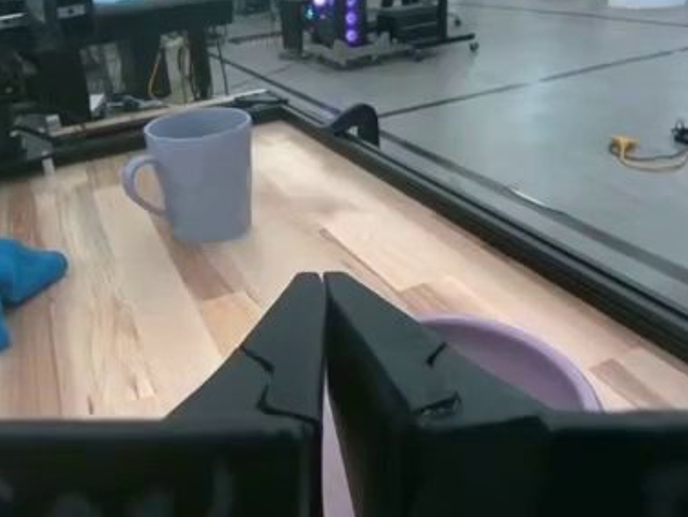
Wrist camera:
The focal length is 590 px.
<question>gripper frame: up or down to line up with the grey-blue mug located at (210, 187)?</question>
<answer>down</answer>
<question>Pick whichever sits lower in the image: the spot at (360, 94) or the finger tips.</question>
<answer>the finger tips</answer>
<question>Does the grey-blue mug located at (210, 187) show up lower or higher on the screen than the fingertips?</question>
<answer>higher</answer>
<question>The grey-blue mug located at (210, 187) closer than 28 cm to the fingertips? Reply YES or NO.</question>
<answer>NO</answer>
